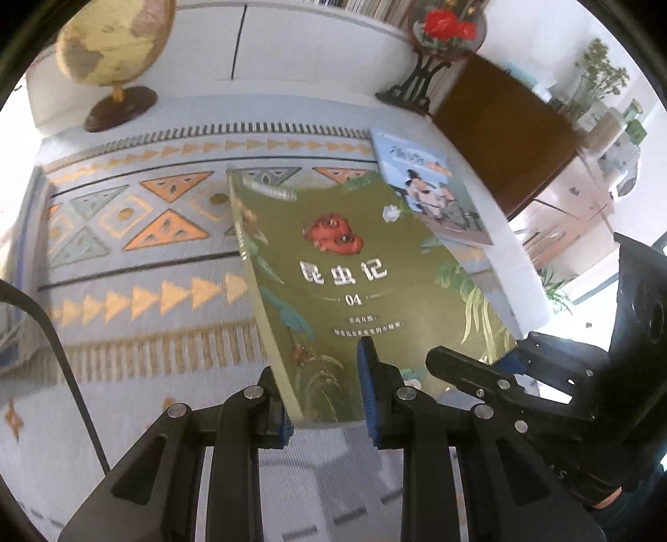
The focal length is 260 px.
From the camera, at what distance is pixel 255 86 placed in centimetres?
36.0

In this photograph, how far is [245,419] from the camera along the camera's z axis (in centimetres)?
6.4

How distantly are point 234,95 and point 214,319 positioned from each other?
1.228 ft

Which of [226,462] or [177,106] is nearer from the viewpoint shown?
[226,462]

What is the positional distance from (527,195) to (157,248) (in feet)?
1.901

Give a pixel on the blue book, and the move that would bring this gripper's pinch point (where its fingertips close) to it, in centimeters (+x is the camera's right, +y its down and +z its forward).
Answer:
[429, 183], offset (14.1, -16.9, 19.8)

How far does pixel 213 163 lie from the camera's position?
239mm

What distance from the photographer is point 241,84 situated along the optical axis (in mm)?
354

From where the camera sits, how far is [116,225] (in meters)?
0.172

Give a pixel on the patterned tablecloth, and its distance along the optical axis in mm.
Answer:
(146, 249), 174 mm

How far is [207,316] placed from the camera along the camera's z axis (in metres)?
0.170

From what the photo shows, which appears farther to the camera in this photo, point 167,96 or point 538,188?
point 538,188

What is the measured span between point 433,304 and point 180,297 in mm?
184

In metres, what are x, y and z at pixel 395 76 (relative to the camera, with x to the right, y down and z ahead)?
(0.148, -0.461, 0.437)

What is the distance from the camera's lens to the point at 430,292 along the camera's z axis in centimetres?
17.3

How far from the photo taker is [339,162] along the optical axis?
29.8 cm

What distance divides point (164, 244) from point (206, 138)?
16.3cm

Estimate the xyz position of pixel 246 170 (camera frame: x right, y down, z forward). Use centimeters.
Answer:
(-9.0, -11.5, 24.7)

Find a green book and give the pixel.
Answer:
(345, 267)

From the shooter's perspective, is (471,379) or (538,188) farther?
(538,188)
